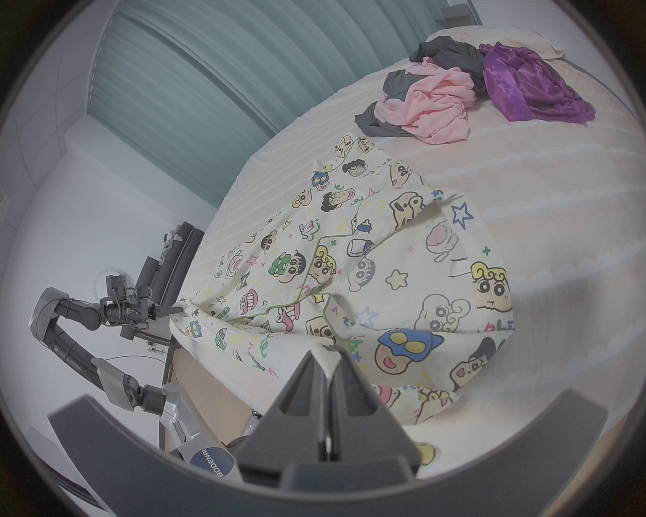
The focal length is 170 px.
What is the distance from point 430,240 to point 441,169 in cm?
11.2

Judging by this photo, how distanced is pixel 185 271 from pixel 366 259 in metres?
2.379

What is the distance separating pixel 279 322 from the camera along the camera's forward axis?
230 mm

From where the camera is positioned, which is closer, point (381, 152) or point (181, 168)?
point (381, 152)

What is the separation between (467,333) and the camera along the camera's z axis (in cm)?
11.0

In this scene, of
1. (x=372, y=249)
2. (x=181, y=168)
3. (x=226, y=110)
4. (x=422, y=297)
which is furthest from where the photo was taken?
(x=181, y=168)

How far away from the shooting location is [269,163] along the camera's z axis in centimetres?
74.4

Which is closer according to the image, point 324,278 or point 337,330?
point 337,330

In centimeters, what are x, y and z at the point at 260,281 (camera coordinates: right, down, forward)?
(-11.6, 4.2, 31.1)

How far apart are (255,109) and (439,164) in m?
1.672

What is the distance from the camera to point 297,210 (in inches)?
13.21

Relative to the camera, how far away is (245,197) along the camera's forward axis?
2.285 ft

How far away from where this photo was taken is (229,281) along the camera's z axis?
14.94 inches

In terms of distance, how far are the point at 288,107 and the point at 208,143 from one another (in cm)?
95.4

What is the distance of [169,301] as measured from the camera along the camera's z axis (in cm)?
160.2

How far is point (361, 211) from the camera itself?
21.9cm

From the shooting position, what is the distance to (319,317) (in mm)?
194

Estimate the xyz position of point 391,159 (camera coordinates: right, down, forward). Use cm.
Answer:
(10.7, -15.5, 24.0)

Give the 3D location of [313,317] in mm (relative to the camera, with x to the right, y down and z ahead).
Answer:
(-11, 69, 199)

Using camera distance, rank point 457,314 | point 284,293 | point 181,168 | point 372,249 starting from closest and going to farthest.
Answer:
point 457,314
point 372,249
point 284,293
point 181,168

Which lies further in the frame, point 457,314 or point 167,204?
point 167,204

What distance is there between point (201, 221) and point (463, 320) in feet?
9.291

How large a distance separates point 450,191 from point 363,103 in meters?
0.564
